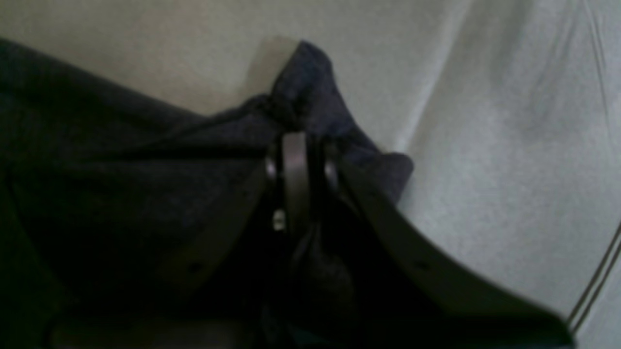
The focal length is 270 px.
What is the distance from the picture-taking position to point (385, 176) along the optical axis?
12.6 centimetres

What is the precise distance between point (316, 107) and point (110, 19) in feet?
0.337

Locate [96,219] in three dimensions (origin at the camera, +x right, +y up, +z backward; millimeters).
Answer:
(-100, -21, -123)

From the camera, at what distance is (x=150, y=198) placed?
0.123m

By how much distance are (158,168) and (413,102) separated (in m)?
0.126

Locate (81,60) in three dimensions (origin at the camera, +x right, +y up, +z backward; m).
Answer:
(-0.106, 0.053, -0.121)

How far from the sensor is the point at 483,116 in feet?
0.438

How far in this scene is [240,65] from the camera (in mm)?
125

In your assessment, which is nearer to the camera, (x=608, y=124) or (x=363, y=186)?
(x=363, y=186)

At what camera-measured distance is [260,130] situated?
0.121 meters

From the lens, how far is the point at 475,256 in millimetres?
143

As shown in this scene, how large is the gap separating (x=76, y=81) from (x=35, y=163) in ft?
0.137

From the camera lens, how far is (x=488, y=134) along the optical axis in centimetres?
13.5

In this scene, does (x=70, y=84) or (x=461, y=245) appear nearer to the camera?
(x=70, y=84)

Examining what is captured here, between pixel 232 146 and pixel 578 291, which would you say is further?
pixel 578 291

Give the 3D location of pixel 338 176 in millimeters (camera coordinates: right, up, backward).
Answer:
(10, -1, -96)

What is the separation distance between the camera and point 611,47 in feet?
0.433

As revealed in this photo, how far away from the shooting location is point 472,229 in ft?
0.463

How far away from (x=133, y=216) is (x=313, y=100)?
0.326 feet

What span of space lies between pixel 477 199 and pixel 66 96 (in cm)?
20.2

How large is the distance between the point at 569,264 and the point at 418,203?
0.316 feet

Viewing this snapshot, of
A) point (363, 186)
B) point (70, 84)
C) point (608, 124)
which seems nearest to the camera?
point (363, 186)

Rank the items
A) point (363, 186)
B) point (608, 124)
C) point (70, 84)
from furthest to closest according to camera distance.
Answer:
point (608, 124), point (70, 84), point (363, 186)
